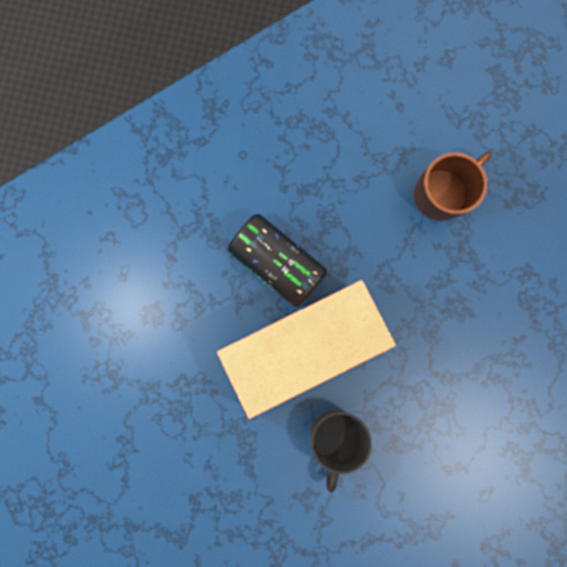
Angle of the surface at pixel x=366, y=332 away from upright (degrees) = 90°
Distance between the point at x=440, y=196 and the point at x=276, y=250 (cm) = 24.9 cm
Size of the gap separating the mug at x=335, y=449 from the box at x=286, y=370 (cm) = 4.4 cm
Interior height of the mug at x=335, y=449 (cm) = 5.4 cm
